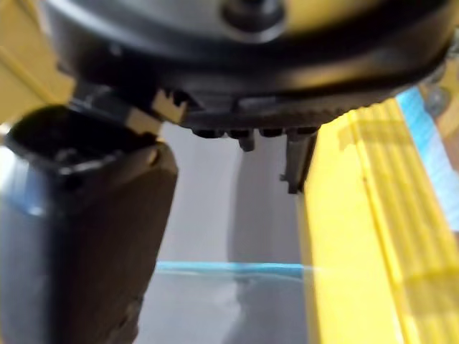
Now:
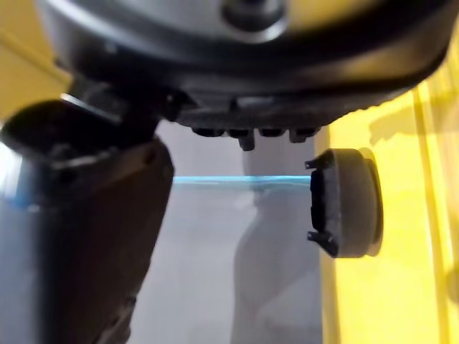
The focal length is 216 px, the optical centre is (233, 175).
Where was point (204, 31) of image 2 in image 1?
moved
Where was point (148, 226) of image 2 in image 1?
on the gripper
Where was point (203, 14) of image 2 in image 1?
moved
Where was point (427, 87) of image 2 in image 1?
[365, 286]
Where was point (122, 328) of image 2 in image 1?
on the gripper
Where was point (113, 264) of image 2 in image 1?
on the gripper
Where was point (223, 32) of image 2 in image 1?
moved
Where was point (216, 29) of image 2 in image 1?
moved
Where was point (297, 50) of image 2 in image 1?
on the gripper
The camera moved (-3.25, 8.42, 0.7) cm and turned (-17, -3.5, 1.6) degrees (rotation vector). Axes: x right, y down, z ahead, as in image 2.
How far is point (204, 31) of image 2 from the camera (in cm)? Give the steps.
In image 1: it moved, so can't triangulate
Estimated depth ≈ 4.4 cm
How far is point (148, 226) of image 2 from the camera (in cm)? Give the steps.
In image 1: it moves with the camera, so can't triangulate
Estimated depth ≈ 6.9 cm
